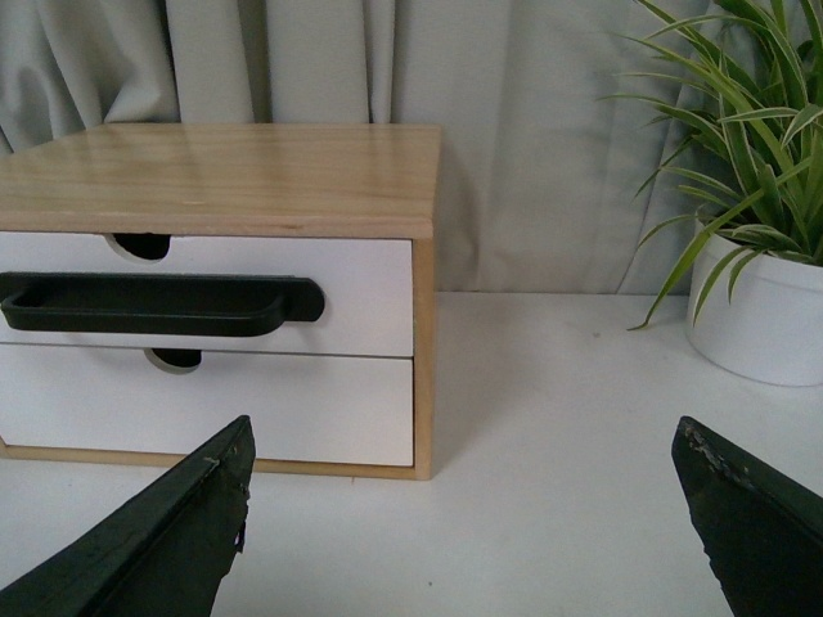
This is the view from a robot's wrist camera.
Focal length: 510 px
The left/right displacement of the handle relative to the tool tip is 0.137 m to the left.
The remaining forward travel before the fingers are even with the handle is 0.182 m.
